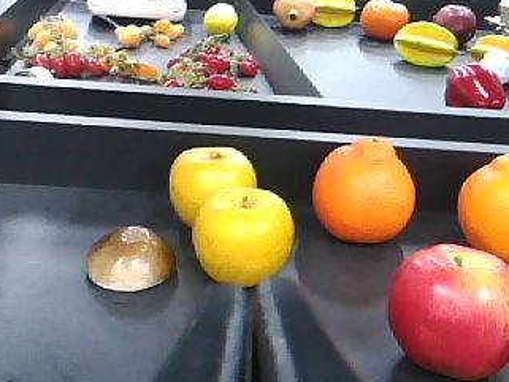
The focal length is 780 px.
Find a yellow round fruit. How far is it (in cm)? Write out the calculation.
Pixel: (243, 230)
Edges: (192, 236), (294, 236)
Apparent span = 294 − 192 = 102 px
Actual span ≈ 8.3 cm
Distance from the camera = focal length × actual span / apparent span = 780 × 8.3 / 102 = 63.5 cm
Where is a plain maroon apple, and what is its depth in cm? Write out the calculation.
Pixel: (457, 298)
Edges: (441, 372), (475, 248)
Apparent span = √((475 − 441)² + (372 − 248)²) = 129 px
Actual span ≈ 9.0 cm
Distance from the camera = focal length × actual span / apparent span = 780 × 9.0 / 129 = 54.4 cm
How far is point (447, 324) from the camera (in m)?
0.528
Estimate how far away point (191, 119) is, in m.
0.894
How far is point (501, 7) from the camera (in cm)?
146.7
